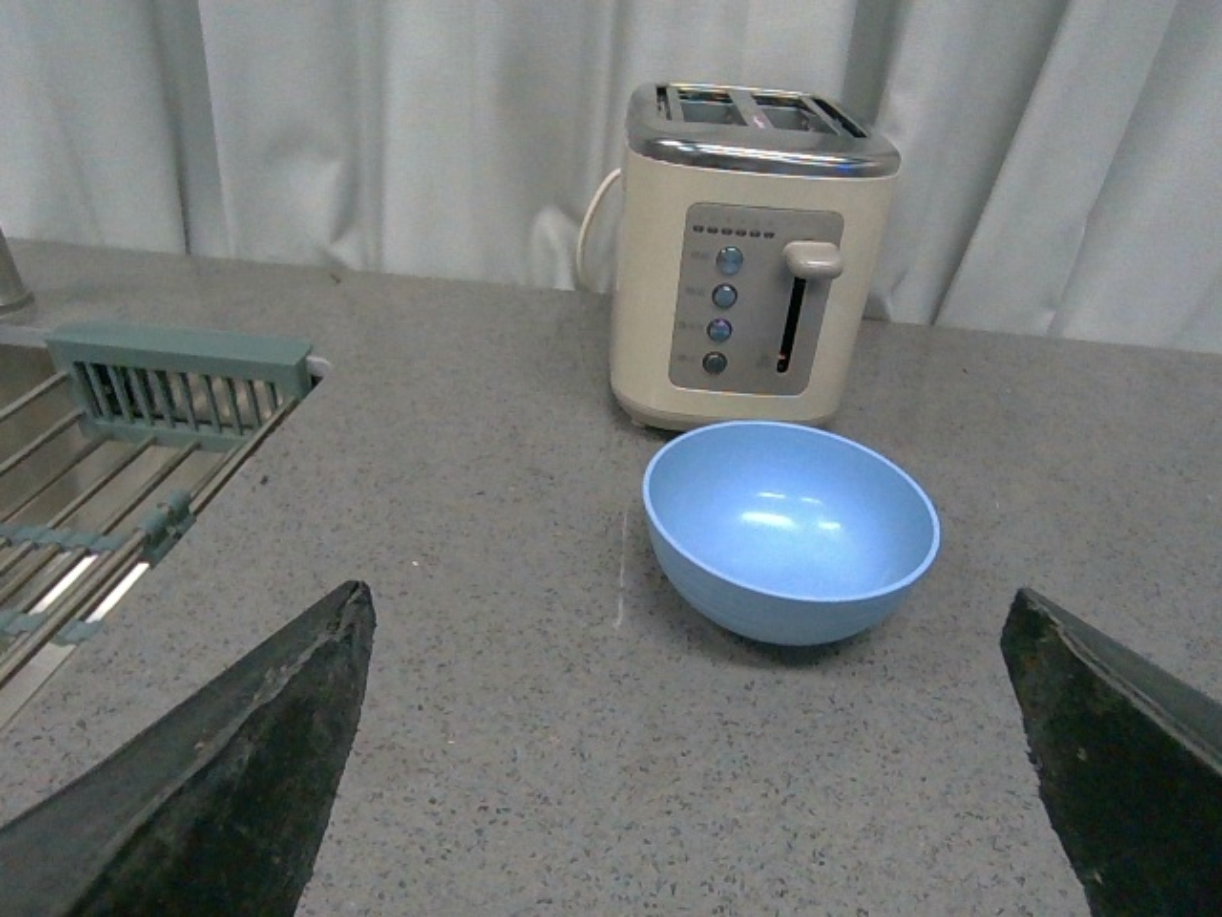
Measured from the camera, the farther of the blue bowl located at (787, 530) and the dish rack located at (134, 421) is the dish rack.
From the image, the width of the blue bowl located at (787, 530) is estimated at 0.131 m.
